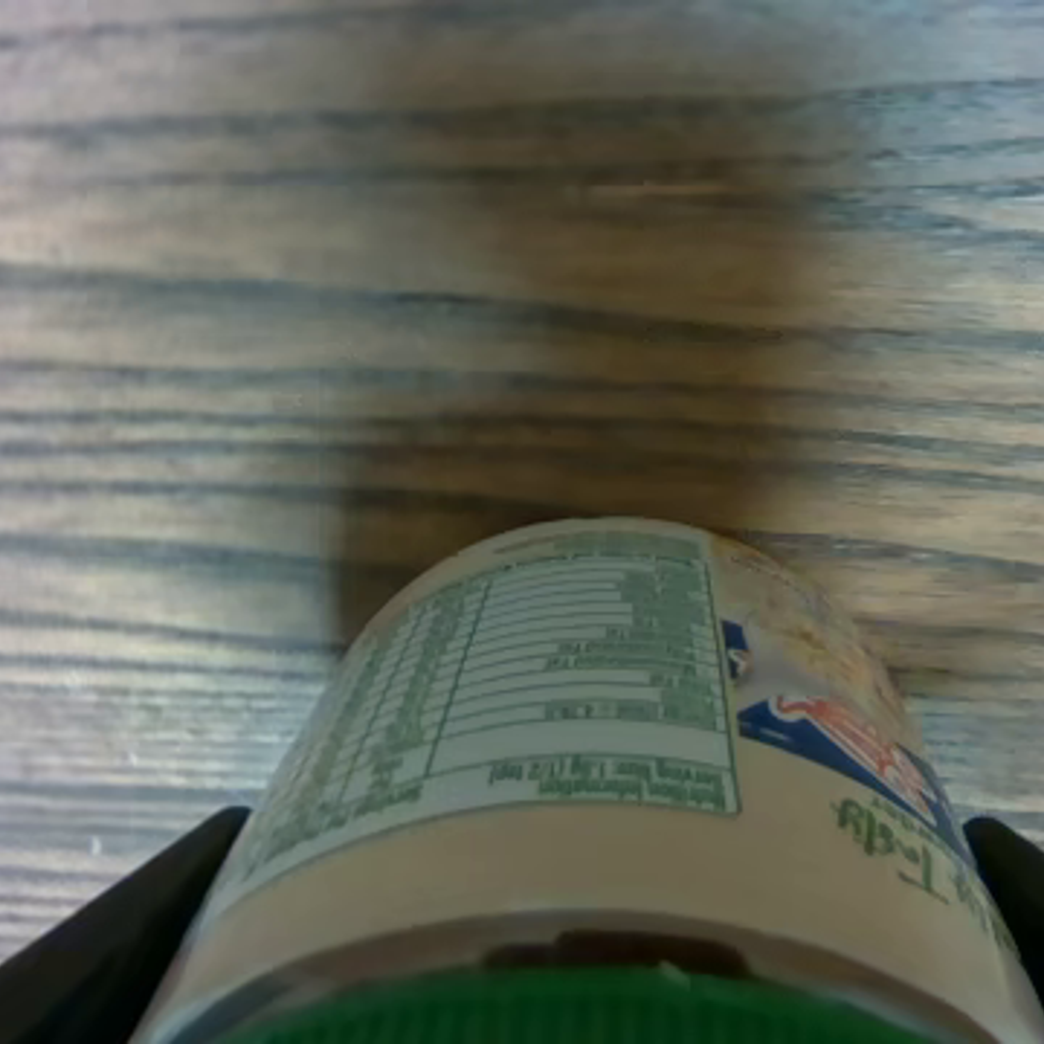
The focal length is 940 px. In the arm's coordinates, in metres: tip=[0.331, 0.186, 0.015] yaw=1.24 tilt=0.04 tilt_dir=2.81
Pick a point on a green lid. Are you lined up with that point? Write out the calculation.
Green lid: at (575, 996)
Where the gripper would land: (635, 738)
Error right in the picture ≈ -0.003 m
Error up in the picture ≈ 0.024 m, ignoring height (the point only appears below the landing spot because of the viewpoint)
Picture right, in the arm's axes = (cos(yaw), sin(yaw)) = (cos(1.24), sin(1.24)) = (0.325, 0.946)
Picture up, in the arm's axes = (-sin(yaw), cos(yaw)) = (-0.946, 0.325)
Move = error right * picture right + error up * picture up = -0.003 * (0.325, 0.946) + 0.024 * (-0.946, 0.325) = (-0.024, 0.005) m
New position = tip + move = (0.331, 0.186) + (-0.024, 0.005) = (0.307, 0.191) m
Length of the move = sqrt((-0.024)^2 + 0.005^2) = 0.025 m
Lined up (within 0.02 m)? 0.025 >= 0.02, so no
